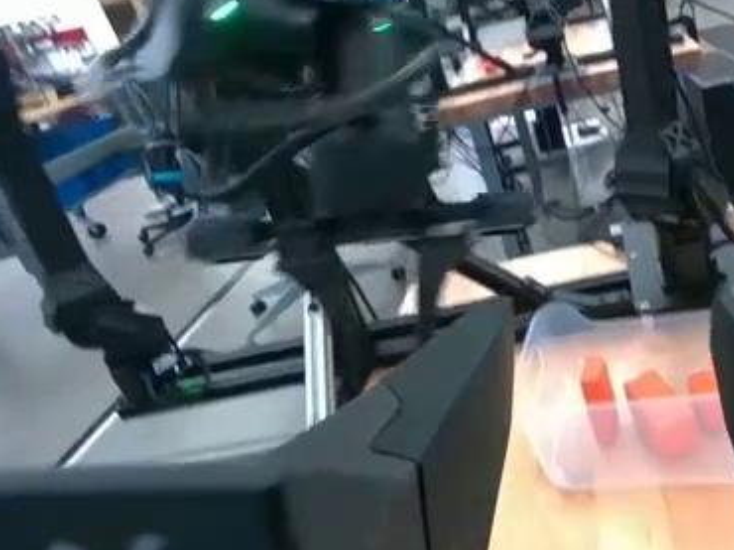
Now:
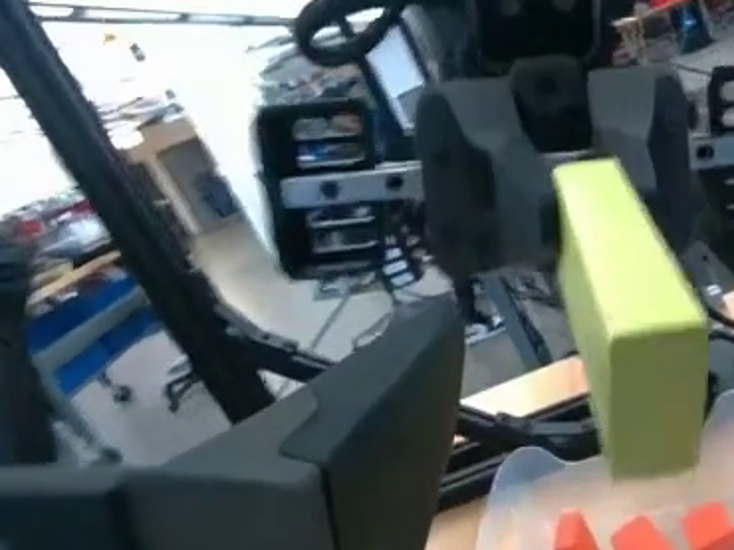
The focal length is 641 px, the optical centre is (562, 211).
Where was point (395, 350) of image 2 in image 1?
on the gripper
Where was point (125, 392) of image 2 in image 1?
[101, 229]
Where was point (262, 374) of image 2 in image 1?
hidden
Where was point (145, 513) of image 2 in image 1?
on the gripper
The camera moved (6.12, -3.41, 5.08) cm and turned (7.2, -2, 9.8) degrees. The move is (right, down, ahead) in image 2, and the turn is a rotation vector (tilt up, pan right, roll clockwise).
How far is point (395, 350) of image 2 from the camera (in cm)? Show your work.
Same point in image 1: it moves with the camera, so can't triangulate
Depth ~ 8.1 cm
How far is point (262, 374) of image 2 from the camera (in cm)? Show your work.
Same point in image 1: hidden, so can't triangulate
Depth ~ 55.9 cm
